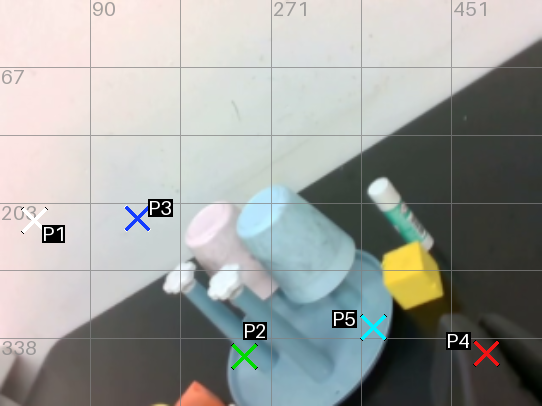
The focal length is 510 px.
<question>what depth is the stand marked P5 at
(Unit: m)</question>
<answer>0.380</answer>
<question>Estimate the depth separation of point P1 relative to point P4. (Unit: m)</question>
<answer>0.524</answer>
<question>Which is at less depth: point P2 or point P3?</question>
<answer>point P2</answer>
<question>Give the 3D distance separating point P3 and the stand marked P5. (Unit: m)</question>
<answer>0.339</answer>
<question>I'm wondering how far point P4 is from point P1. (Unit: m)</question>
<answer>0.611</answer>
